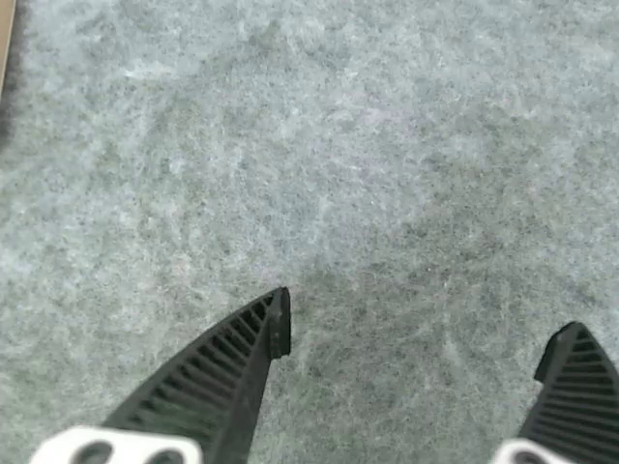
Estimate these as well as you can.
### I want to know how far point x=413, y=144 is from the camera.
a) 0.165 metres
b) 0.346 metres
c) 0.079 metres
a

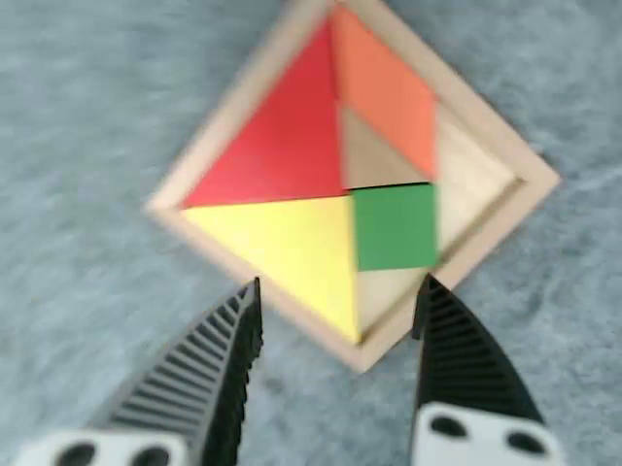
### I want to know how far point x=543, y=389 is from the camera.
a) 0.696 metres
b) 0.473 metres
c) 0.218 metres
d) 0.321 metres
c

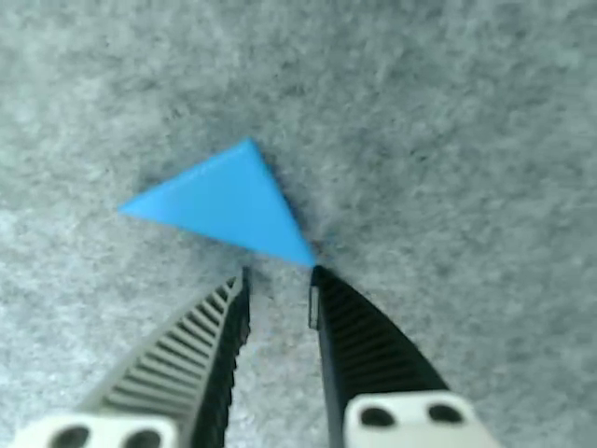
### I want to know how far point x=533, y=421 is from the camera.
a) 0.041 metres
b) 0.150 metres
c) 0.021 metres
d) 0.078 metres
b

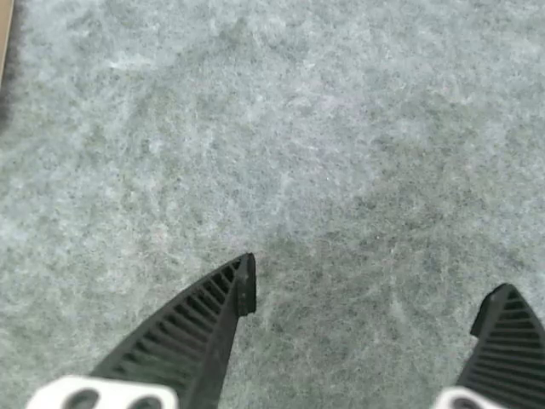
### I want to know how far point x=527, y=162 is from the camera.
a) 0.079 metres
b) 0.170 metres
b

